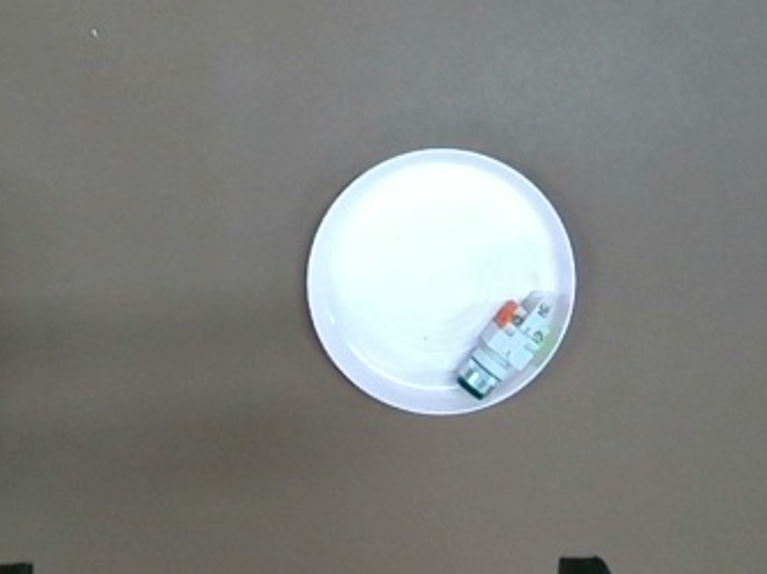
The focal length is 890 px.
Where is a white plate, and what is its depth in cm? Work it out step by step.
Position in the image: (438, 238)
Edges: (307, 281), (575, 281)
Size in the image = 575 - 307 = 268 px
Real size: about 18.6 cm
Distance = focal length * real size / size in the image = 890 * 18.6 / 268 = 61.8 cm
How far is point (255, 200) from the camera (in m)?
0.627
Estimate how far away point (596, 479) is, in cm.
63.8
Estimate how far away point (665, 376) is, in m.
0.630
